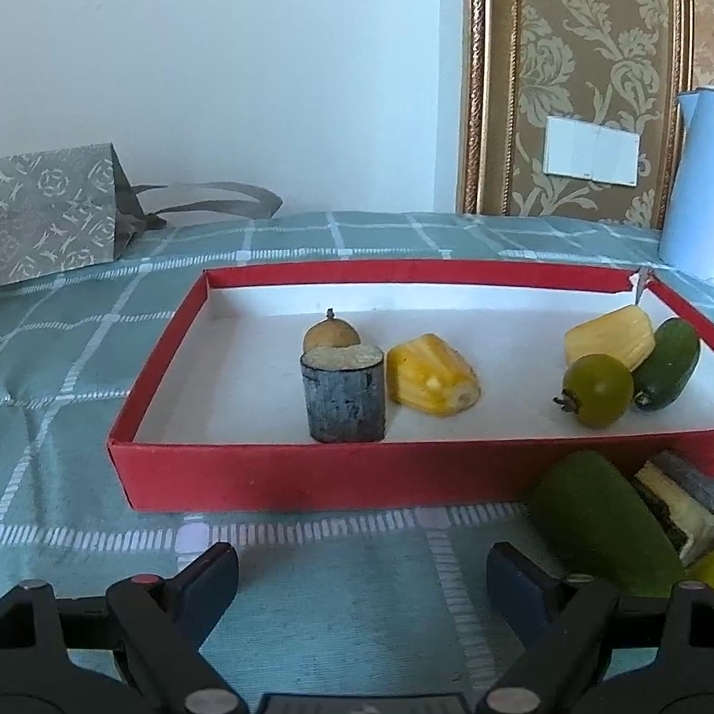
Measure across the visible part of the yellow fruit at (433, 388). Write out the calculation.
True span: about 3.8 cm
Edge pixels: (415, 339), (444, 415)
Apparent span = sqrt((444 - 415)^2 + (415 - 339)^2) = 81 px
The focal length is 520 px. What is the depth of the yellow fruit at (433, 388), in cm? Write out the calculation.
Depth = focal length * true span / apparent span = 520 * 3.8 / 81 = 24.4 cm
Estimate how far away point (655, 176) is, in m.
0.669
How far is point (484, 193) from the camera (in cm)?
65.1
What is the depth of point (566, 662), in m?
0.068
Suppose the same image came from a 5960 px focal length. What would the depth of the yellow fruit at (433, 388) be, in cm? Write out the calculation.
Depth = focal length * true span / apparent span = 5960 * 3.8 / 81 = 279.6 cm
